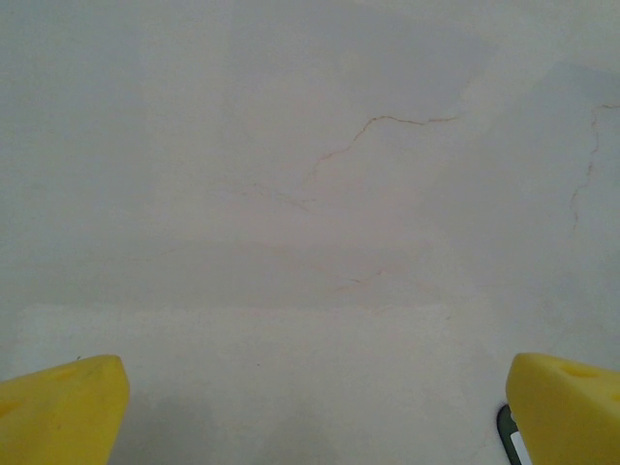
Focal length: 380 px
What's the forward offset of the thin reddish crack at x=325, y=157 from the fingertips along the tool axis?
Along where the gripper points, the separation between its tips and the thin reddish crack at x=325, y=157 is 14.3cm.
